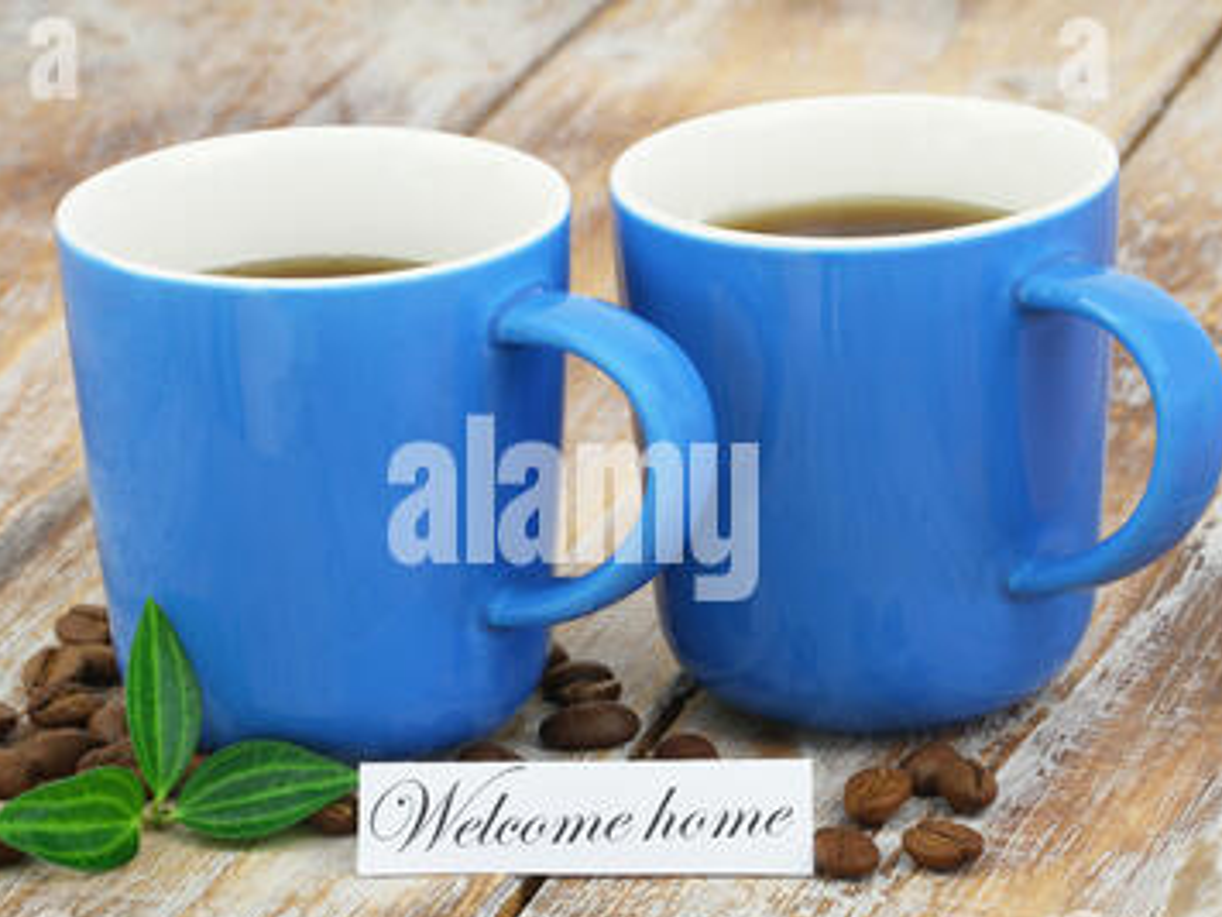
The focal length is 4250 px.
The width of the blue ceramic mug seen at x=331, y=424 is 9.2 centimetres.
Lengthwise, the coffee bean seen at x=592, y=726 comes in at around 1.5 centimetres.
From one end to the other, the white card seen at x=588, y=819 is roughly 6.7 centimetres.
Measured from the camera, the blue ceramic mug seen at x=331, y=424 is 60.8 centimetres away.
